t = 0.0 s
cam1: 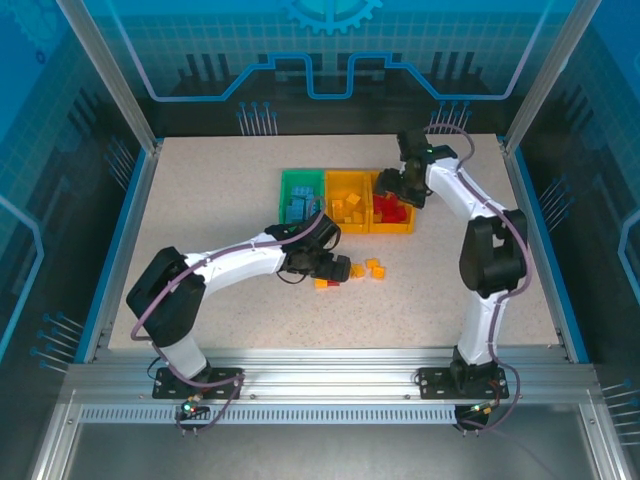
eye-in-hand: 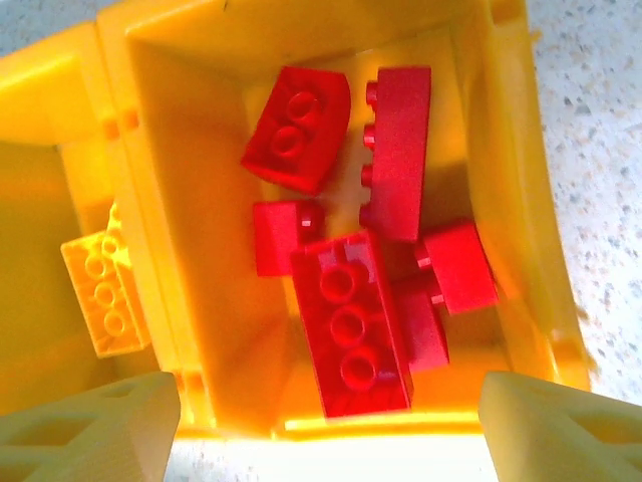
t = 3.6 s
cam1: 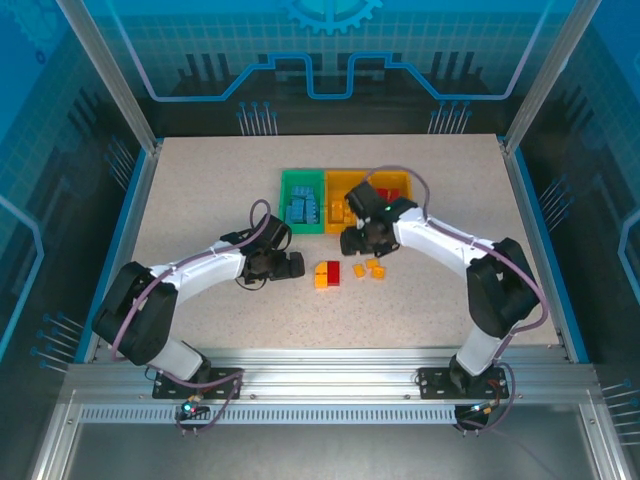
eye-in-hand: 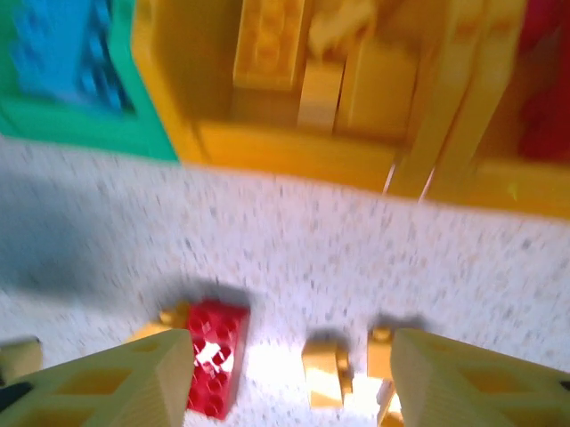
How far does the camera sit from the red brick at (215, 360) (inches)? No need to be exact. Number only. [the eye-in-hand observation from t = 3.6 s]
8

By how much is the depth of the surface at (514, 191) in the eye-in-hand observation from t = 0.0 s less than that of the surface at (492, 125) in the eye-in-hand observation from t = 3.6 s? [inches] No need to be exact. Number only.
3

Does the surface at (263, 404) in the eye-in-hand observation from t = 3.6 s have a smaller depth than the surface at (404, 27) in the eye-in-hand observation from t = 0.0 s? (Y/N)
N

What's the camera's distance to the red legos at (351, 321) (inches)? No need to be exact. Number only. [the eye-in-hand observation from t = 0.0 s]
6

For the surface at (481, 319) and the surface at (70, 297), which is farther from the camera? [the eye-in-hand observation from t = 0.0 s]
surface at (70, 297)

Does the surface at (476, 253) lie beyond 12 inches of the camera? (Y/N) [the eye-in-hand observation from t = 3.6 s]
N

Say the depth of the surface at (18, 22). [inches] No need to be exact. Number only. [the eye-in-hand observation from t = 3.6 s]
7

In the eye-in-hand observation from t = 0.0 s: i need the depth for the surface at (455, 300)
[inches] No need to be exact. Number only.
6

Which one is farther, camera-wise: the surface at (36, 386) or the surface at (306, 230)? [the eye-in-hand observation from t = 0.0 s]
surface at (36, 386)

